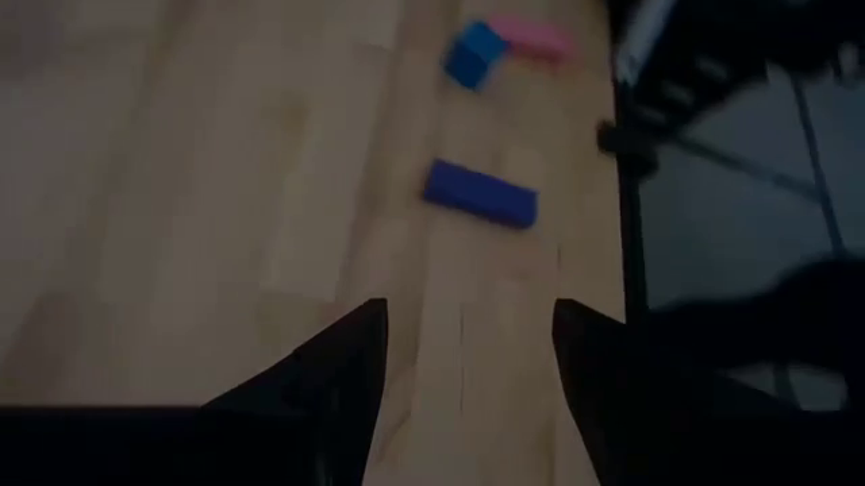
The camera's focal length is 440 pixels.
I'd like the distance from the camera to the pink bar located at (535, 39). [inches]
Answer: About 13.9 inches from the camera.
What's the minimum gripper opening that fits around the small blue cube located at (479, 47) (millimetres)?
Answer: 30 millimetres
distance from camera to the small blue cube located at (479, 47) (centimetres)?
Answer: Somewhere near 30.7 centimetres.
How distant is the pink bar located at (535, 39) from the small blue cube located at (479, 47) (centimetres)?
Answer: It's about 7.4 centimetres.
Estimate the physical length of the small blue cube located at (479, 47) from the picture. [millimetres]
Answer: 43 millimetres.
